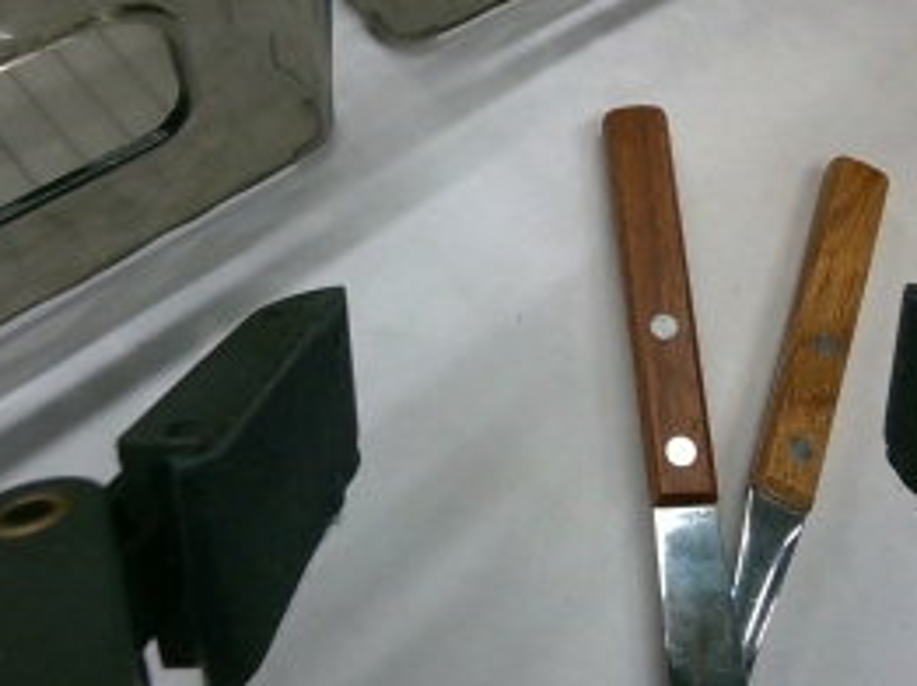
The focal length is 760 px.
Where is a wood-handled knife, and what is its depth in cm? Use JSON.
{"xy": [705, 656], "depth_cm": 13.9}
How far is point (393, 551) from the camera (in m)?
0.142
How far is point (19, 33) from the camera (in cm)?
9.8
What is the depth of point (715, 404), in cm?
17.2
